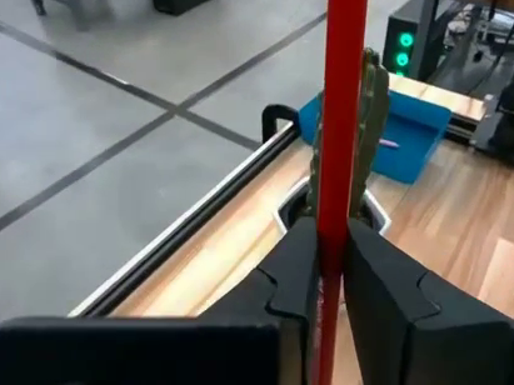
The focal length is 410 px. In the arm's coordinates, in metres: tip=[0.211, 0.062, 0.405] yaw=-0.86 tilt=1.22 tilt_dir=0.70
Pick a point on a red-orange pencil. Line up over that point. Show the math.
Red-orange pencil: at (344, 78)
Spot straight below the gripper: (336, 239)
Gap right in the picture ≈ -0.002 m
Gap up in the picture ≈ 0.001 m
Picture right, in the arm's axes = (cos(yaw), sin(yaw)) = (cos(-0.86), sin(-0.86)) = (0.652, -0.758)
Picture up, in the arm's axes = (-sin(yaw), cos(yaw)) = (0.758, 0.652)
Move = gap right × picture right + gap up × picture up = -0.002 × (0.652, -0.758) + 0.001 × (0.758, 0.652) = (-0.001, 0.002) m
Target = tip + move = (0.211, 0.062) + (-0.001, 0.002) = (0.210, 0.064) m
Length of the move = √((-0.001)² + 0.002²) = 0.002 m
Lined up already (within 0.02 m)? 0.002 < 0.02, so yes
